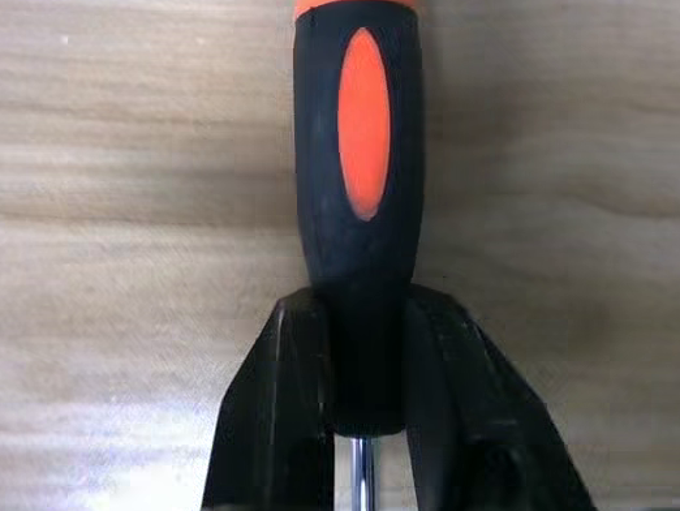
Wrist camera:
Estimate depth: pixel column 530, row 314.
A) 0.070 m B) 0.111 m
B)
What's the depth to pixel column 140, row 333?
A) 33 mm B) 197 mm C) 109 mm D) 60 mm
C)
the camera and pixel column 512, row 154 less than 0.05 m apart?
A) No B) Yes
A)
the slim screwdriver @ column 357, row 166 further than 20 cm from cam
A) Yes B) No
B)
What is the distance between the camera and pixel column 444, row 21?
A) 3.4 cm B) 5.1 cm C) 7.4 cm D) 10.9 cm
D)
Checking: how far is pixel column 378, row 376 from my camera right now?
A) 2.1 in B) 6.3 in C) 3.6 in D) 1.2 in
C)
